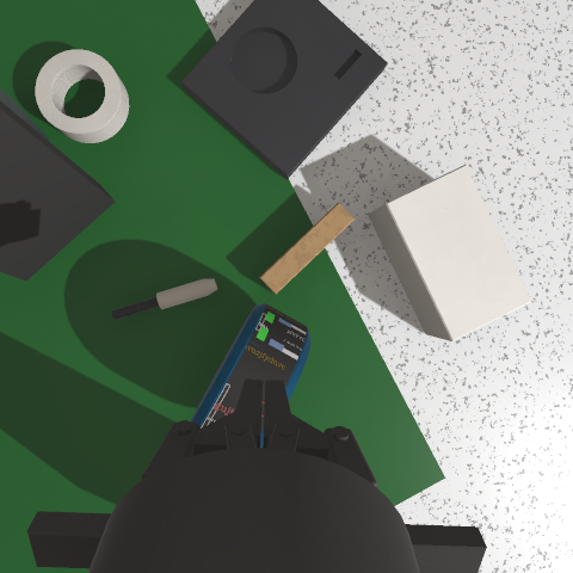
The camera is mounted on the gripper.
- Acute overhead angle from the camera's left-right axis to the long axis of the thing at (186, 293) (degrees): 17
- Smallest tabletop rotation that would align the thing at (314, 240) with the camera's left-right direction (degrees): 43
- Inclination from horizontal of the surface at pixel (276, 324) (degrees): 61
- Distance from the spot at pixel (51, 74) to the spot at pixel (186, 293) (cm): 15.2
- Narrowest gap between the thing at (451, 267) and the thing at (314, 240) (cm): 1.4
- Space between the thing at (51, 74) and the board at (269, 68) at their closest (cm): 3.5
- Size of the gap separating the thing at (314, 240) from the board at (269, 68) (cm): 3.3
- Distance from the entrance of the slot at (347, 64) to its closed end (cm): 0.4
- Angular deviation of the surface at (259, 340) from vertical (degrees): 52
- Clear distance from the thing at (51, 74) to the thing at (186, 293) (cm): 10.3
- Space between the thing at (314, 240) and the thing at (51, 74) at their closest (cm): 12.9
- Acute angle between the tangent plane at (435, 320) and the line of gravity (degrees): 1
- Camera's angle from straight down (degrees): 4
